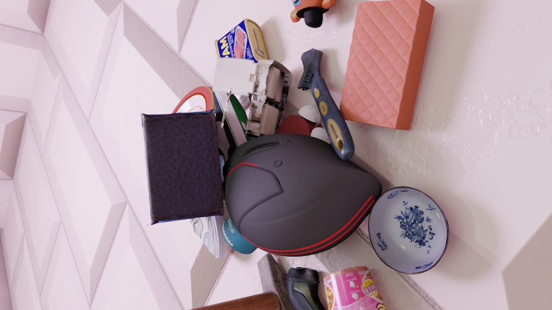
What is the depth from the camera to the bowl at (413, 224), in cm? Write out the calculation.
Edge pixels: (408, 186), (408, 274)
True size parallel to the image plane ≈ 11.9 cm
Size in pixels = 274 - 186 = 88 px
Focal length ≈ 400 px
Distance = focal length · true size / size in pixels = 400 · 11.9 / 88 = 54.1 cm
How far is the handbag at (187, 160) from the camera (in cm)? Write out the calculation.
Edge pixels: (178, 113), (188, 219)
True size parallel to the image plane ≈ 19.0 cm
Size in pixels = √((188 - 178)² + (219 - 113)²) = 106 px
Distance = focal length · true size / size in pixels = 400 · 19.0 / 106 = 71.7 cm
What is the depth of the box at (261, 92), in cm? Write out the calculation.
Edge pixels: (251, 60), (251, 137)
True size parallel to the image plane ≈ 13.5 cm
Size in pixels = 137 - 60 = 77 px
Distance = focal length · true size / size in pixels = 400 · 13.5 / 77 = 70.1 cm
